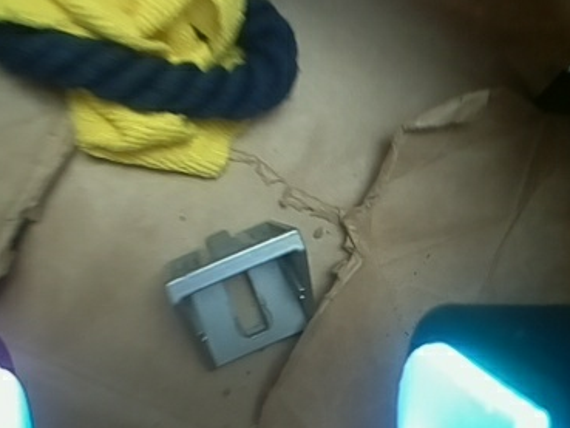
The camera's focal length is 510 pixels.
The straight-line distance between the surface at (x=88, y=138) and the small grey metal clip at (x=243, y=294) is 6.8 cm.
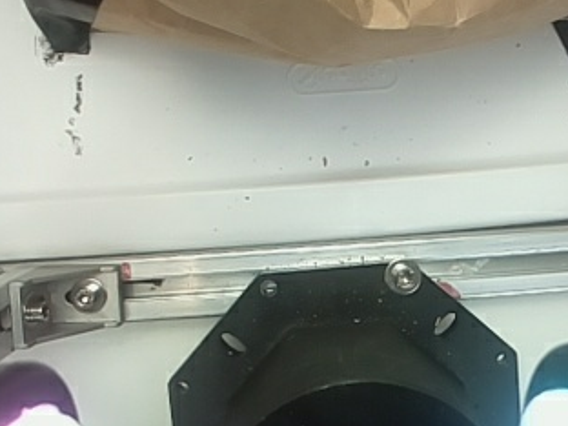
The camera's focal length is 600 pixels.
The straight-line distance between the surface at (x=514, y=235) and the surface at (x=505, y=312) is 3.3 cm.
